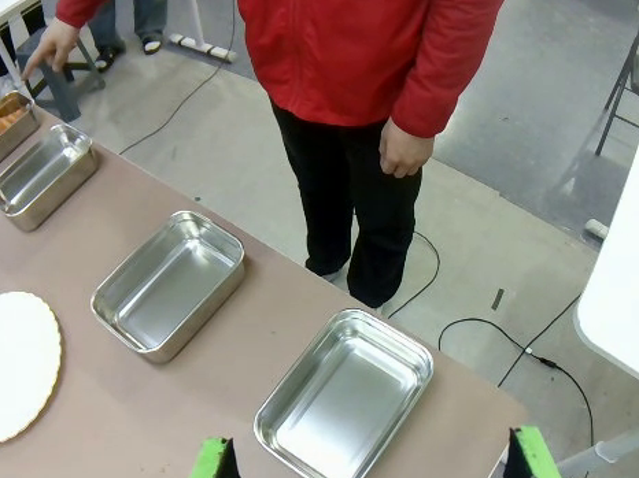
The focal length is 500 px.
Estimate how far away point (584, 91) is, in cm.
220.6
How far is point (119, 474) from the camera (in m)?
0.51
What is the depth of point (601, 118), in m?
1.99
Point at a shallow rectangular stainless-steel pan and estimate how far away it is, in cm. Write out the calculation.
Position in the image: (343, 400)
Edge pixels: (293, 469), (394, 329)
Apparent size = √((394 − 293)² + (469 − 329)²) = 173 px
Physical size ≈ 18.9 cm
Distance from the camera = focal length × physical size ÷ apparent size = 500 × 18.9 ÷ 173 = 54.6 cm
